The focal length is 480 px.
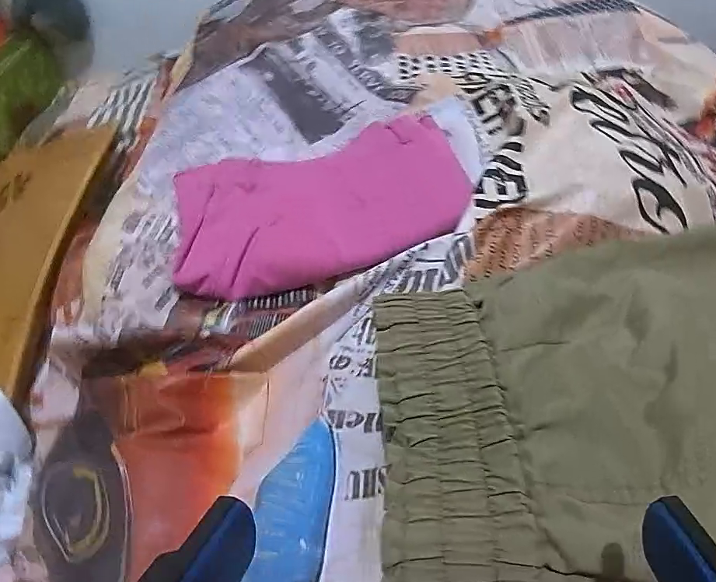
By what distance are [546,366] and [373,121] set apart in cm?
35.2

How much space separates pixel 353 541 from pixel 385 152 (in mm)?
334

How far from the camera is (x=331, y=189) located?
0.419m

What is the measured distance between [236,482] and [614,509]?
7.80 inches

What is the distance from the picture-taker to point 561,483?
0.486 feet

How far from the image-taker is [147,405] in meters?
0.285

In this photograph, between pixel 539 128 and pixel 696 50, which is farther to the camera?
pixel 696 50

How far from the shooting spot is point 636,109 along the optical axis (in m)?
0.408

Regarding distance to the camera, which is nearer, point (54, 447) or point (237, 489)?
point (237, 489)

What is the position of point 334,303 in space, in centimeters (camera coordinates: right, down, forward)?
(-1.5, 0.8, 31.8)

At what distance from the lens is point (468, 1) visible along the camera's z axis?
59.9 cm

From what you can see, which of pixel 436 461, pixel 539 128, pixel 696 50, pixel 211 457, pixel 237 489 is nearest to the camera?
pixel 436 461

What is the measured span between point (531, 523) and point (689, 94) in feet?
1.815

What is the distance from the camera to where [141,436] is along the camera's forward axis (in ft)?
0.900

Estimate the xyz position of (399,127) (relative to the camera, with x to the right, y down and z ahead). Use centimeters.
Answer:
(3.4, -15.6, 43.8)

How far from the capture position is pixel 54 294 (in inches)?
18.16

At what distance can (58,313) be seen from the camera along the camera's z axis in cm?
45.2

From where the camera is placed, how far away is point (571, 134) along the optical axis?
361 millimetres

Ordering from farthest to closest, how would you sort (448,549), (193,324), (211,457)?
(193,324) > (211,457) > (448,549)

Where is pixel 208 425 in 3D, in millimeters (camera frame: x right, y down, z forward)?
(-100, 83, 292)

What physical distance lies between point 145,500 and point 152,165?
1.192ft

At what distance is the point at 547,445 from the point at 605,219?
0.212 metres

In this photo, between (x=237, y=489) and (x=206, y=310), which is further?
(x=206, y=310)
